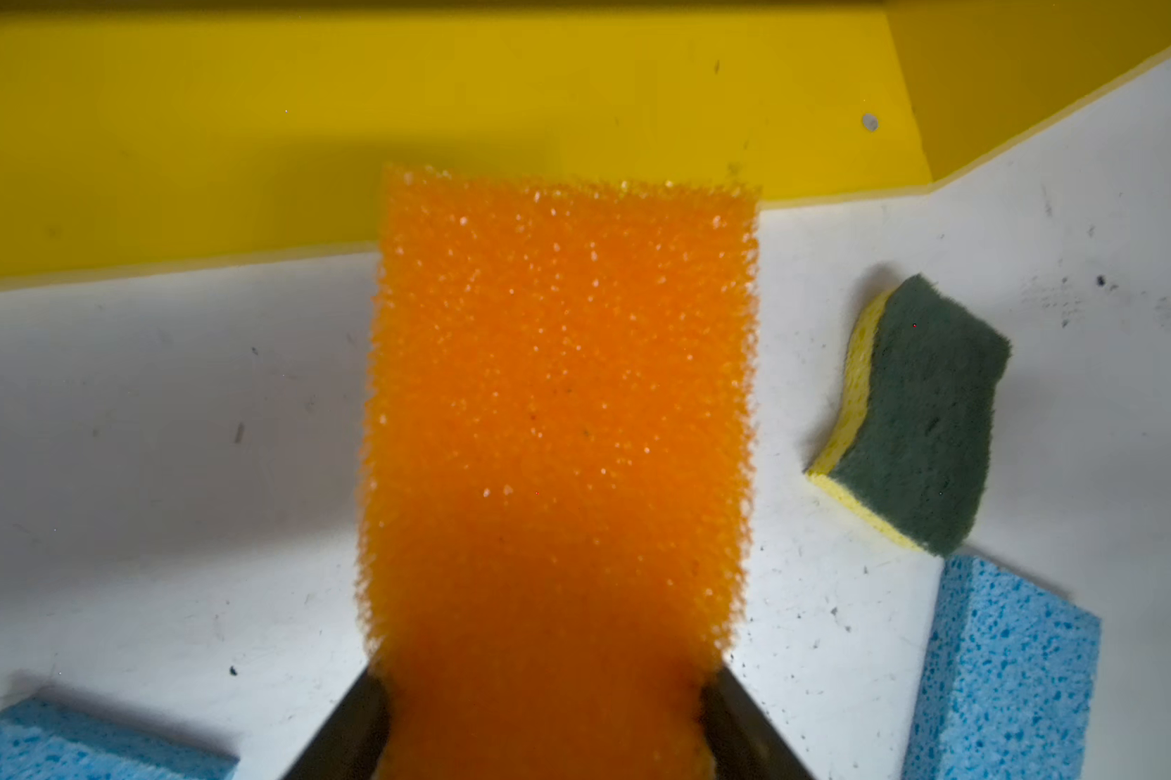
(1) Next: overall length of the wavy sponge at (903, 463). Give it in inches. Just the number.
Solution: 4.4
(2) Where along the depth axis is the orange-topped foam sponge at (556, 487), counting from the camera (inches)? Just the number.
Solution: 3.0
